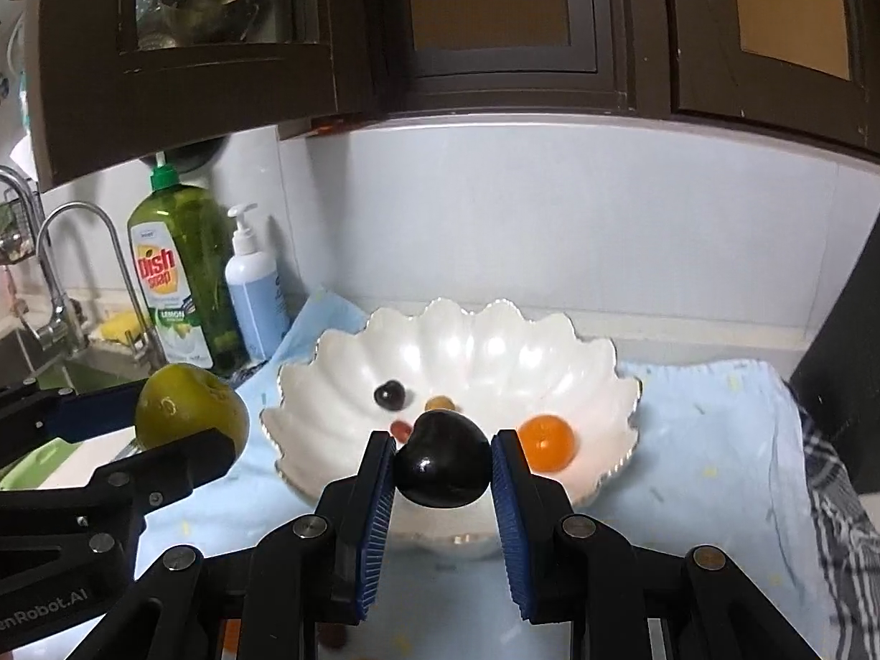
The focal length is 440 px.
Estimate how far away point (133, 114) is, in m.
0.210
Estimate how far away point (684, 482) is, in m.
0.291
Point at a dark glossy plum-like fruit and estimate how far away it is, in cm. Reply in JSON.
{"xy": [442, 465], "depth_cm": 11.2}
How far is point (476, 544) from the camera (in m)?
0.206
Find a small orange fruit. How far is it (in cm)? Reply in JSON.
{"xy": [545, 437], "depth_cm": 30.4}
